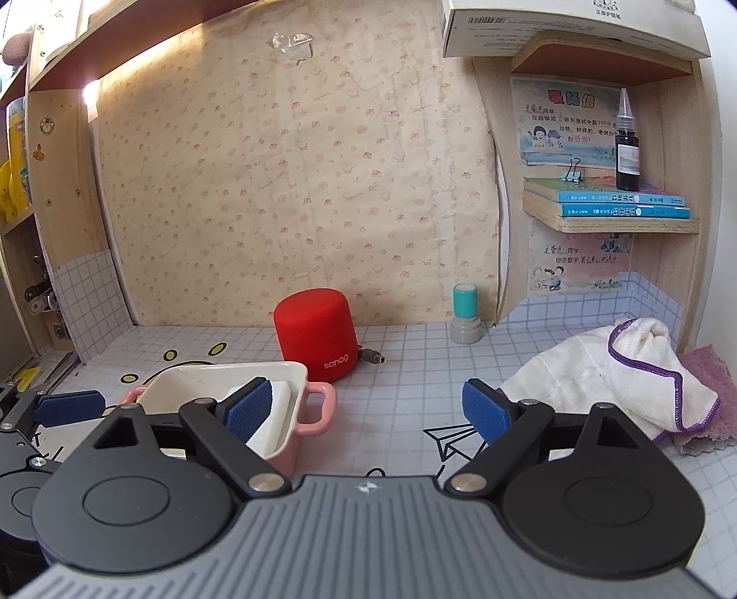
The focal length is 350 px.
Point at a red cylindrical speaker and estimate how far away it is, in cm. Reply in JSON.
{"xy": [313, 321], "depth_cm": 30.7}
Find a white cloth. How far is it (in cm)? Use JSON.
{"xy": [628, 365], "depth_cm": 20.4}
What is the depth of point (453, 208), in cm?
35.9
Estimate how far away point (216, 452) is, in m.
0.063
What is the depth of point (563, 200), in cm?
22.5
